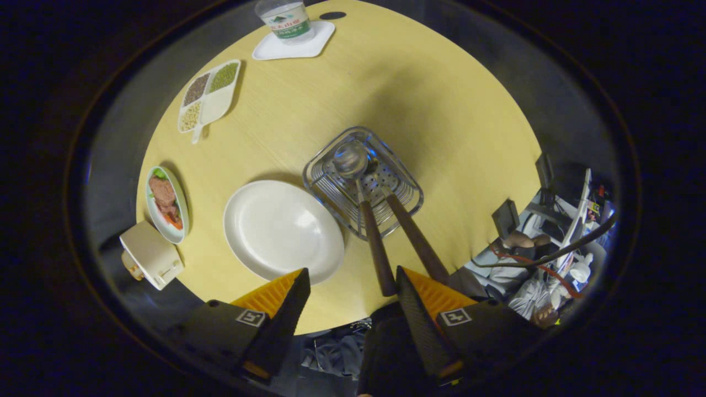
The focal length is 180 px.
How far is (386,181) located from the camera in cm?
24.8

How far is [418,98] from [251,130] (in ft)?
0.86

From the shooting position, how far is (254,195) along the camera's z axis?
24.7 cm

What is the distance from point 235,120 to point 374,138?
23.4cm

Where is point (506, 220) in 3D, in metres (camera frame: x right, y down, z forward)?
(0.290, 0.033, 0.262)

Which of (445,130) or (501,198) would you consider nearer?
(445,130)

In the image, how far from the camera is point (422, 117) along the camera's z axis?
0.22 metres

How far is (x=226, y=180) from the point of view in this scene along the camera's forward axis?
0.825 ft

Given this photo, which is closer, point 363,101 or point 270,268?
point 363,101

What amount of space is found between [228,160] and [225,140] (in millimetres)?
42

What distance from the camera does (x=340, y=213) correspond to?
269 mm

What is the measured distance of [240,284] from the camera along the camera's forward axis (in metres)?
0.33

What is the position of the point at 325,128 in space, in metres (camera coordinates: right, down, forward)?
(-0.044, -0.126, 0.231)

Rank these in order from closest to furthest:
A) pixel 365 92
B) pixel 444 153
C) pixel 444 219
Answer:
1. pixel 365 92
2. pixel 444 153
3. pixel 444 219

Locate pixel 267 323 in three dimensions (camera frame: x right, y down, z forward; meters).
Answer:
(-0.045, 0.068, 0.063)

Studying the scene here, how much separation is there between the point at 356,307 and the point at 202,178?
1.441ft

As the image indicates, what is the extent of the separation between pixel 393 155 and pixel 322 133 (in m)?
0.10

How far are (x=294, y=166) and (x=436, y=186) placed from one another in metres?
0.21

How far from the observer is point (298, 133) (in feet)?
0.76

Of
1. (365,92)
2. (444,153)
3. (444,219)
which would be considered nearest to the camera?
(365,92)

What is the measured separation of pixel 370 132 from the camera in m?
0.23

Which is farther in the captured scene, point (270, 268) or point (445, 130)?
point (270, 268)

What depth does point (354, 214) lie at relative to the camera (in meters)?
0.27
